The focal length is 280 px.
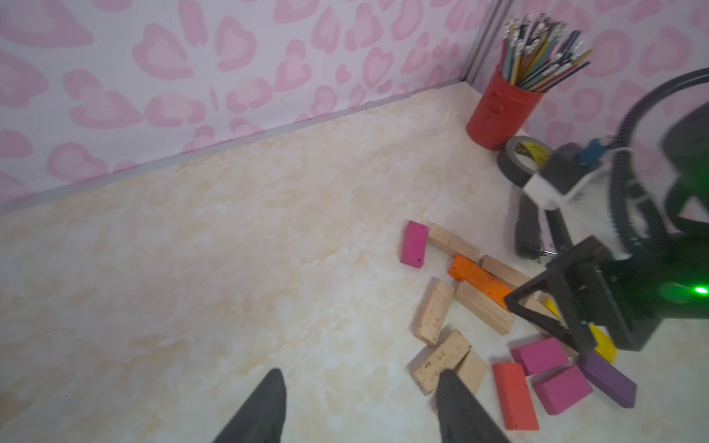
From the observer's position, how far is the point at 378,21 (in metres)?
0.472

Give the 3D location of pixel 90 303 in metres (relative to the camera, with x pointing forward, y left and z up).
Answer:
(0.304, 0.280, -0.082)

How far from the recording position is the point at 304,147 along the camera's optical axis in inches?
18.61

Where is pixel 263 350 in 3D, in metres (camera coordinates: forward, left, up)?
(0.301, 0.097, -0.130)

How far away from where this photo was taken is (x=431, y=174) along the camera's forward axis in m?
0.482

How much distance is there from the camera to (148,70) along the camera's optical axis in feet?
1.169

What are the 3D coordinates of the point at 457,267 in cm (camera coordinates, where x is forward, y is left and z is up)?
(37.3, -13.9, -5.9)

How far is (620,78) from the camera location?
0.478 metres

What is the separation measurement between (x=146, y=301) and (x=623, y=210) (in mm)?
440

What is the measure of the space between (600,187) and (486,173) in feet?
0.995

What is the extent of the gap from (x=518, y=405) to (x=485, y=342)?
0.065m

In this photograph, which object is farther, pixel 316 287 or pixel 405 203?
pixel 405 203

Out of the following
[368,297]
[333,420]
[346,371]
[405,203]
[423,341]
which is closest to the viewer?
[333,420]

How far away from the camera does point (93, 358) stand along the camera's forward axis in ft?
0.910

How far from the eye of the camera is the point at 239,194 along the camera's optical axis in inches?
15.91

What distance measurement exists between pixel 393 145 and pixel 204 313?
38.0 centimetres

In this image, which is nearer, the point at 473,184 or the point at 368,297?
the point at 368,297

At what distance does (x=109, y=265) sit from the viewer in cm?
32.8

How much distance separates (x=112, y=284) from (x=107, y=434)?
0.459 ft

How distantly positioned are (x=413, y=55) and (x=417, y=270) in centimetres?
42.0

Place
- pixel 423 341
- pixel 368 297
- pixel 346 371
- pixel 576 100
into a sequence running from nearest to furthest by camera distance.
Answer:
pixel 346 371, pixel 423 341, pixel 368 297, pixel 576 100

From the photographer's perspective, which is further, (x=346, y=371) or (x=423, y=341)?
(x=423, y=341)

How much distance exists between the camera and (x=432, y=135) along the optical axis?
541mm
